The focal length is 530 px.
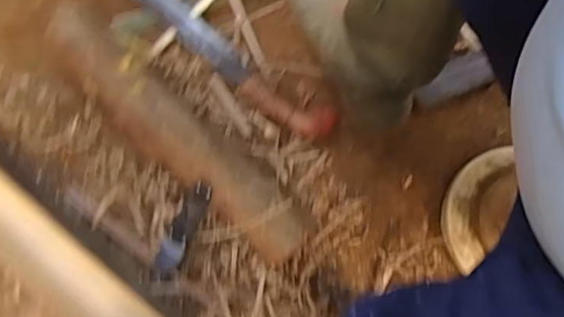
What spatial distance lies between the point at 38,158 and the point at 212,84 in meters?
0.245

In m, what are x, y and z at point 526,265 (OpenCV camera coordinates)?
(0.135, 0.059, 0.295)

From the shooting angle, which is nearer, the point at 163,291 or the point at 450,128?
the point at 163,291

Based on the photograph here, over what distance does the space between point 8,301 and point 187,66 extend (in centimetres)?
37.0

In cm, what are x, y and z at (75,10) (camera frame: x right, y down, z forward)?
(-26.5, -19.0, 66.9)

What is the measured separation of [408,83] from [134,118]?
0.327 metres

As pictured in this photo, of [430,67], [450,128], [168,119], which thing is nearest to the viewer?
[430,67]

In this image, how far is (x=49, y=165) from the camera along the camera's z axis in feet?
2.210

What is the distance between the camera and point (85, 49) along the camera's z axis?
649 mm

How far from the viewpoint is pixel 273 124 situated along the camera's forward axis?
0.705m

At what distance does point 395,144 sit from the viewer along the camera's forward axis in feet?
2.370

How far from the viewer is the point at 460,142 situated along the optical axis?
0.730m

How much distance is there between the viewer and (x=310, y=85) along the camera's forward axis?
0.744 metres

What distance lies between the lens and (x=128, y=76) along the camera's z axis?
65.1 centimetres

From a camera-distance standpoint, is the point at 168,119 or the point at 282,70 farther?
the point at 282,70

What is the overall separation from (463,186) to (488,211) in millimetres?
54

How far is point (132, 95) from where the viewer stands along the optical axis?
63.9 cm

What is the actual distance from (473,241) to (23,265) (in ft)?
1.743

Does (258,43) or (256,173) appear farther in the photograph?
(258,43)

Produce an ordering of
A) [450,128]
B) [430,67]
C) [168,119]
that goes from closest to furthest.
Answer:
[430,67] < [168,119] < [450,128]

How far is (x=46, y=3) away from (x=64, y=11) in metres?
0.145

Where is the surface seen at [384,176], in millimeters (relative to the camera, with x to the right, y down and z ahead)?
(136, 24, 706)

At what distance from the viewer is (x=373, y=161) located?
2.329ft
